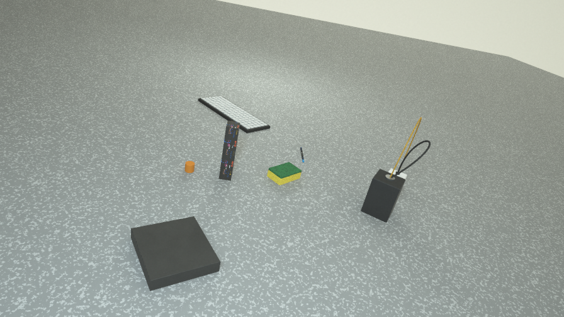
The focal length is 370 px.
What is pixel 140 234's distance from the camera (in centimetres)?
85.4

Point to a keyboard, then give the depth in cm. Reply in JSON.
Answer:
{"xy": [234, 114], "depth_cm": 162.2}

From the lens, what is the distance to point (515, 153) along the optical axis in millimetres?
1954

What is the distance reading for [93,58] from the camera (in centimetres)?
194.5

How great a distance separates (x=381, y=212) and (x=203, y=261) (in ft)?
1.903

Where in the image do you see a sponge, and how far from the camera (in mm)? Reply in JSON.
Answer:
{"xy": [284, 173], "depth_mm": 1225}

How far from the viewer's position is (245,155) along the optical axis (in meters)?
1.347

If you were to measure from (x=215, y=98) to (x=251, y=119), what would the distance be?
0.253 metres

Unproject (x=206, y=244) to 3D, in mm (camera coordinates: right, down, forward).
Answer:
(-175, 201, 866)

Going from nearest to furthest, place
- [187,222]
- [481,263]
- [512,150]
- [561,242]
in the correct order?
[187,222] → [481,263] → [561,242] → [512,150]

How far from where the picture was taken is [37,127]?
1232mm

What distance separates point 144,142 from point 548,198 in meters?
1.614

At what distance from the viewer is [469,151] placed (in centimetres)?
184.5

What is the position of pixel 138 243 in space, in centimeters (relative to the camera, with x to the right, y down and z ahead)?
(-31.9, 18.9, 82.9)

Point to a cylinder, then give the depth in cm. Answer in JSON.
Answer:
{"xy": [189, 166], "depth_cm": 116.3}

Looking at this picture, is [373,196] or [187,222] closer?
[187,222]

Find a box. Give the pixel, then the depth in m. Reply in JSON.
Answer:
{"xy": [229, 150], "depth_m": 1.131}

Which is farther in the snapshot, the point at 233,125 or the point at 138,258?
the point at 233,125

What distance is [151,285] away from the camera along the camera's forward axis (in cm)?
75.5

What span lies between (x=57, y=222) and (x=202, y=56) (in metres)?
1.715

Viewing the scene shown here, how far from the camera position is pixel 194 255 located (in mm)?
831
